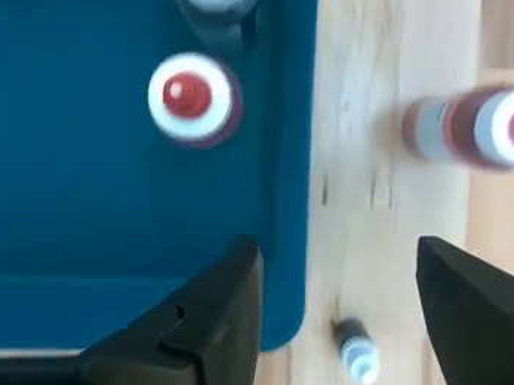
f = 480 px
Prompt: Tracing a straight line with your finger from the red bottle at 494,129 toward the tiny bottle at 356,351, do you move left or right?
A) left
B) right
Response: A

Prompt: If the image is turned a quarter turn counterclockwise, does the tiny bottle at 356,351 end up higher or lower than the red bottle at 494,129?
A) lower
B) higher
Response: A

